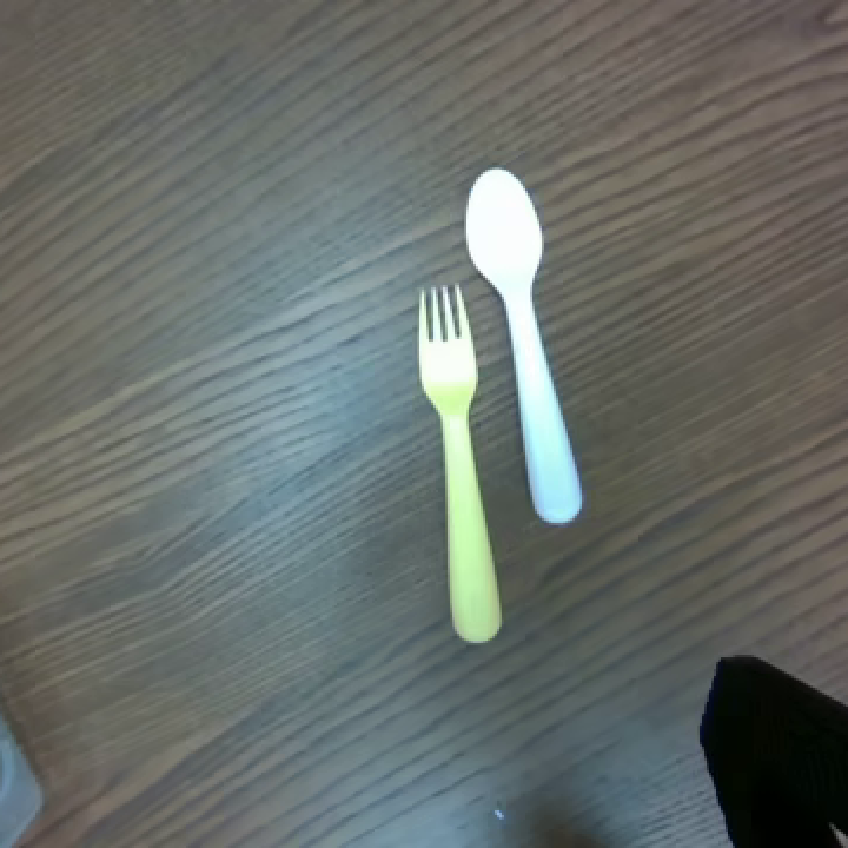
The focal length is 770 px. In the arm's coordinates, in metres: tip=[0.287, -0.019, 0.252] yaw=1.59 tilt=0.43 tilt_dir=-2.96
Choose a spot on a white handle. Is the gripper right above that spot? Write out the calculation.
White handle: at (542, 427)
Spot straight below the gripper: (373, 493)
Gap right in the picture ~ 0.077 m
Gap up in the picture ~ 0.032 m
Picture right, in the arm's axes = (cos(yaw), sin(yaw)) = (cos(1.59), sin(1.59)) = (-0.019, 1.000)
Picture up, in the arm's axes = (-sin(yaw), cos(yaw)) = (-1.000, -0.019)
Move = gap right * picture right + gap up * picture up = 0.077 * (-0.019, 1.000) + 0.032 * (-1.000, -0.019) = (-0.033, 0.076) m
Goal = tip + move = (0.287, -0.019) + (-0.033, 0.076) = (0.254, 0.057) m
Length of the move = sqrt((-0.033)**2 + 0.076**2) = 0.083 m
Lined up (within 0.02 m)? 0.083 >= 0.02, so no
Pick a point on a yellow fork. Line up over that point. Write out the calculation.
Yellow fork: at (448, 363)
Spot straight below the gripper: (373, 493)
Gap right in the picture ~ 0.034 m
Gap up in the picture ~ 0.060 m
Picture right, in the arm's axes = (cos(yaw), sin(yaw)) = (cos(1.59), sin(1.59)) = (-0.019, 1.000)
Picture up, in the arm's axes = (-sin(yaw), cos(yaw)) = (-1.000, -0.019)
Move = gap right * picture right + gap up * picture up = 0.034 * (-0.019, 1.000) + 0.060 * (-1.000, -0.019) = (-0.061, 0.033) m
Goal = tip + move = (0.287, -0.019) + (-0.061, 0.033) = (0.226, 0.014) m
Length of the move = sqrt((-0.061)**2 + 0.033**2) = 0.069 m
Lined up to begin with (within 0.02 m)? 0.069 >= 0.02, so no
